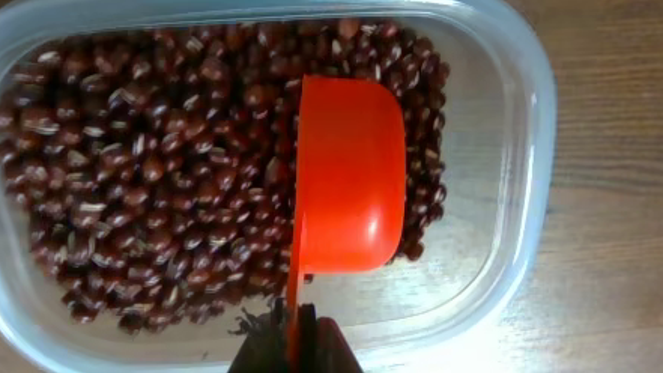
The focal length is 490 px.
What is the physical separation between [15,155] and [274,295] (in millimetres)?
93

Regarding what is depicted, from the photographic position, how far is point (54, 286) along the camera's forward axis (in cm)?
14.6

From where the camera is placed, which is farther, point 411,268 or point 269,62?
point 411,268

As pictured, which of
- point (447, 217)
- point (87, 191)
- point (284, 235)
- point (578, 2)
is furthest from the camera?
point (447, 217)

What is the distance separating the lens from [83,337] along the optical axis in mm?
148

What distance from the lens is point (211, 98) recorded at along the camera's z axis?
0.14m

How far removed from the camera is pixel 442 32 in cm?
19.4

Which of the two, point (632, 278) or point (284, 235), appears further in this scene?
point (632, 278)

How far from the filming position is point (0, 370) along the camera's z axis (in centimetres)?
22.8

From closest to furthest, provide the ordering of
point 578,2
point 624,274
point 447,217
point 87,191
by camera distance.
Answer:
point 87,191
point 578,2
point 447,217
point 624,274

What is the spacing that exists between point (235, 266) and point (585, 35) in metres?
0.17

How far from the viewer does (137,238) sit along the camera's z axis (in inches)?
5.62

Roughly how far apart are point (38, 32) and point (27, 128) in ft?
0.09

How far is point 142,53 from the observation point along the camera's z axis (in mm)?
130

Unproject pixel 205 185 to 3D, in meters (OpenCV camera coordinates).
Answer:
(-0.038, 0.000, 0.143)

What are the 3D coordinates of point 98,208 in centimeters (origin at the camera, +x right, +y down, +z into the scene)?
(-6.6, 0.6, 13.4)

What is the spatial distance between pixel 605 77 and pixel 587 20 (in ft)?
0.09

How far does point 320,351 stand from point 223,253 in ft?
0.29

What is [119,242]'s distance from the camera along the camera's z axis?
140 mm

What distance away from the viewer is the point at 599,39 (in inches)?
8.08

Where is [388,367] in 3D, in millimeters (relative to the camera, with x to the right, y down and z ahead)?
(29, 94, 262)

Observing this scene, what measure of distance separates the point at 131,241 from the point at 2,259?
0.03 m

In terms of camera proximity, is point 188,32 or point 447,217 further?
point 447,217
